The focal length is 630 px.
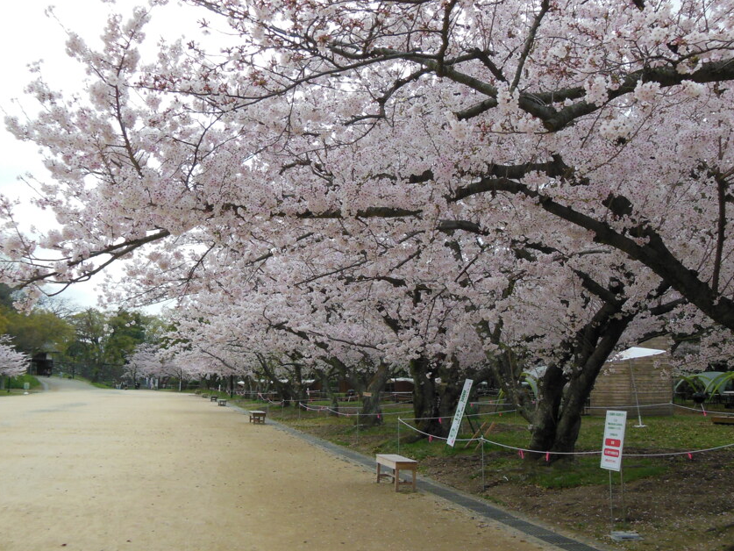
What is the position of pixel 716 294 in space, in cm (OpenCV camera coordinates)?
(329, 18, 593)

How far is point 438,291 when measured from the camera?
10.8 m

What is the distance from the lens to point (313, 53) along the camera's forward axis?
497cm

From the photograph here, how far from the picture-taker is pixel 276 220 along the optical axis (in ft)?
20.1

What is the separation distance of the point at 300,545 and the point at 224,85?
14.5ft

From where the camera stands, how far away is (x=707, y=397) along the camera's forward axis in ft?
79.7

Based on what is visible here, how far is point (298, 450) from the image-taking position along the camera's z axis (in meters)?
14.8

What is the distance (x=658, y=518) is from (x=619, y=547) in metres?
1.22

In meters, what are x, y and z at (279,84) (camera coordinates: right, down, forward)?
(-0.75, -1.62, 5.40)

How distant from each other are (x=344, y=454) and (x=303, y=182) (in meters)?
9.20

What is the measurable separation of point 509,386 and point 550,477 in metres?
1.74

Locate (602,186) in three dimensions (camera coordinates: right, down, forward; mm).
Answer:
(2188, -828, 5870)

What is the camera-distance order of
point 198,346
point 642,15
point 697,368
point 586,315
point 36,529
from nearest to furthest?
point 642,15 < point 36,529 < point 586,315 < point 697,368 < point 198,346

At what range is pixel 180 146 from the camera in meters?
5.65

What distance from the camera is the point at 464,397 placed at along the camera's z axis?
35.2ft

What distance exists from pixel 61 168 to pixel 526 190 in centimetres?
430

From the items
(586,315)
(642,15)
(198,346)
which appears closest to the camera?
(642,15)

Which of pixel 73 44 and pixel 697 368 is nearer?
pixel 73 44

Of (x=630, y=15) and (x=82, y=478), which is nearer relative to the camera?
(x=630, y=15)

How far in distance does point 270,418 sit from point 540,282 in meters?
18.6

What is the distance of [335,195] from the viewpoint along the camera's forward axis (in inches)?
237

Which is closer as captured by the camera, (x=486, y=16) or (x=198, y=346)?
(x=486, y=16)

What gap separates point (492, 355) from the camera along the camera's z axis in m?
10.6
